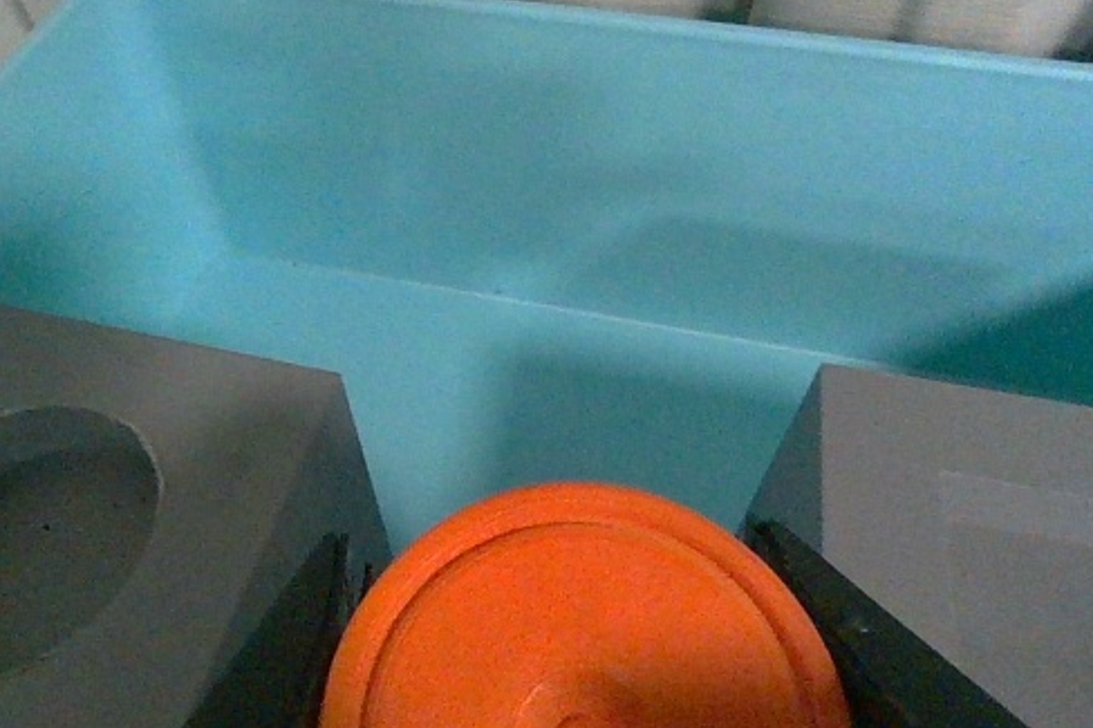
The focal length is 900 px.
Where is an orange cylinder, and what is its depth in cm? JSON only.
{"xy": [585, 684], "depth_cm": 8.0}
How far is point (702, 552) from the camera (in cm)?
8.3
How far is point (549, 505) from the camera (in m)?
0.084
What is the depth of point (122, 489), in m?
0.172
